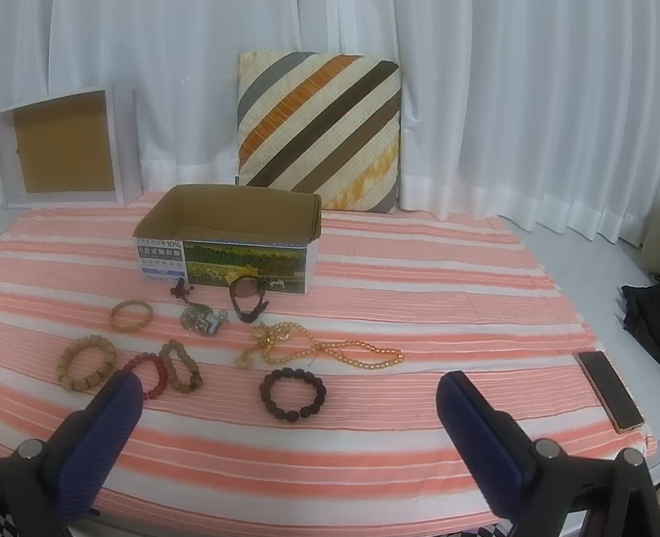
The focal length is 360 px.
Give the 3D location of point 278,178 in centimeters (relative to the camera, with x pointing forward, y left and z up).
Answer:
(80.0, 11.6, 20.8)

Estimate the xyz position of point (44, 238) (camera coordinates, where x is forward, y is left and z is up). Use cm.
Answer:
(60.4, 63.1, 6.6)

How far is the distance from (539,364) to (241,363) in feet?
1.39

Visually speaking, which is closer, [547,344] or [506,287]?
[547,344]

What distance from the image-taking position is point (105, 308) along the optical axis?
0.46 m

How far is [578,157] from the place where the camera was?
81.9 centimetres

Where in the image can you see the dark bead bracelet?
(293, 393)

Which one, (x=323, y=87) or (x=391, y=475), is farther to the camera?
(x=323, y=87)

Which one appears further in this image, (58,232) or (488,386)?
(58,232)

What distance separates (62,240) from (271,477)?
2.193 feet

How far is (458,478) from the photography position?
297mm

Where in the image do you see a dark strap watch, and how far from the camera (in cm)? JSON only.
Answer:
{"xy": [246, 297], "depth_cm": 52.4}

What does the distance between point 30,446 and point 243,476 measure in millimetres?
278

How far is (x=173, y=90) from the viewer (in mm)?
727

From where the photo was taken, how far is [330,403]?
0.38m

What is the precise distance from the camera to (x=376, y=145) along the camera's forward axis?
0.79 metres

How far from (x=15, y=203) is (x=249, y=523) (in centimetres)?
111.7

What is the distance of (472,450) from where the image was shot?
0.08m

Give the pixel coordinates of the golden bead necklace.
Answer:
(317, 347)

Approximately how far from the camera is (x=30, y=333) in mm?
374
